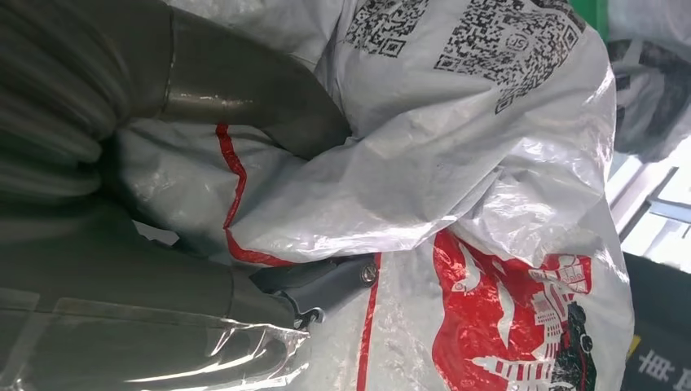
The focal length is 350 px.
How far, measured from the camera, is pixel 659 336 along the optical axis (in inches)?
5.24

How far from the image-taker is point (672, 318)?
0.133 m

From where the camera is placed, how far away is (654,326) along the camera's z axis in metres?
0.135
